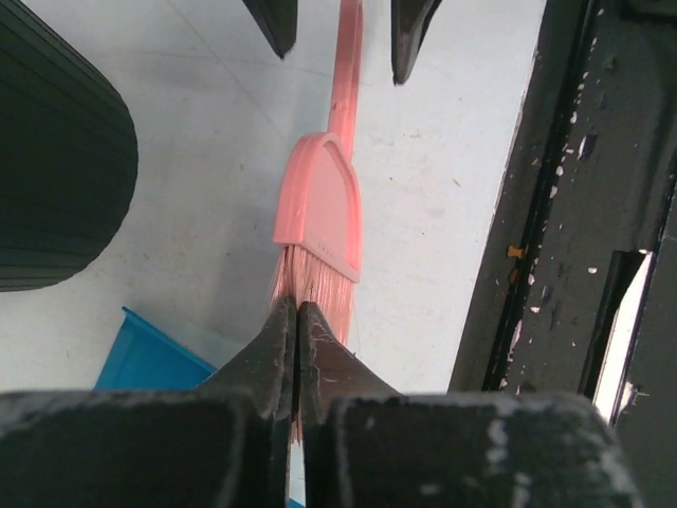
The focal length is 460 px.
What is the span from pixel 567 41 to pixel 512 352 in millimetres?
195

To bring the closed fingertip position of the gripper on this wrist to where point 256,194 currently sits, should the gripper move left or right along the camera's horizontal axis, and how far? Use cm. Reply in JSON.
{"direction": "left", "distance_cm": 4.4}

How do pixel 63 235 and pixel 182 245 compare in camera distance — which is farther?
pixel 182 245

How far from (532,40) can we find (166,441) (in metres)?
0.33

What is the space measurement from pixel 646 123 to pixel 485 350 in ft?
0.53

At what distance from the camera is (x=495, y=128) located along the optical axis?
0.29m

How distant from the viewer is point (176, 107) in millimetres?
324

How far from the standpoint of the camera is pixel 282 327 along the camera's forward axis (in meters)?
0.11

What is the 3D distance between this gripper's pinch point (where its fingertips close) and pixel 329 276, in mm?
29

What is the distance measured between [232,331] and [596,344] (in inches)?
8.64

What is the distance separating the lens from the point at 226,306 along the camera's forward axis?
0.30m

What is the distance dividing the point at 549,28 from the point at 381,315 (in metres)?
0.21

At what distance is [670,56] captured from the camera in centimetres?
27.6

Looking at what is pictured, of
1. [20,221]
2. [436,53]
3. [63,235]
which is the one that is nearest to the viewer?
[20,221]

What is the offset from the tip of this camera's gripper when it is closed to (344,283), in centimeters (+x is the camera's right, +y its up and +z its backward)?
(1.5, 0.6, -5.1)

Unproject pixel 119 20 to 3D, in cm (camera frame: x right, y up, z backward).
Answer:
(-17.1, 18.1, -34.0)

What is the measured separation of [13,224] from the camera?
229mm

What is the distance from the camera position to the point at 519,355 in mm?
272

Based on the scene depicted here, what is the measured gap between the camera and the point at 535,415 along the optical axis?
1.37 inches

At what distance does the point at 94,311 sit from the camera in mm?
317

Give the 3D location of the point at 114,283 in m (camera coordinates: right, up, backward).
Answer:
(-0.162, -0.021, -0.317)

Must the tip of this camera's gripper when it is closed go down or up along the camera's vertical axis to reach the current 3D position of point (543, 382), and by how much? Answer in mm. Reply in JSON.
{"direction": "down", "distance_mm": 56}

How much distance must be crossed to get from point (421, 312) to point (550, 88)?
0.16 metres

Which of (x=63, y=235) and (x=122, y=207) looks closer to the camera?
(x=63, y=235)

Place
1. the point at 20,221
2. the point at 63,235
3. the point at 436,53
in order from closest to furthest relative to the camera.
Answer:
the point at 20,221 → the point at 63,235 → the point at 436,53

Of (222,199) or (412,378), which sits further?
(222,199)

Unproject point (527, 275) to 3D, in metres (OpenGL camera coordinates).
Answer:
(0.111, -0.013, -0.278)
